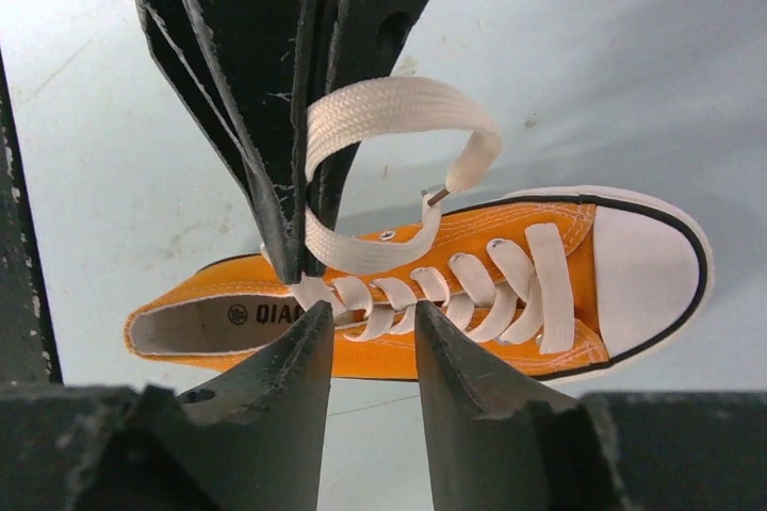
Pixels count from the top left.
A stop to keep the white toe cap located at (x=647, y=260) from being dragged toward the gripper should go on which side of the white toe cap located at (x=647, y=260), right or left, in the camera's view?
left
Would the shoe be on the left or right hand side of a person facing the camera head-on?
left
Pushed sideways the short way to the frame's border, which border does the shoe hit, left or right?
right
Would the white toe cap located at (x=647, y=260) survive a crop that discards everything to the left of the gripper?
yes
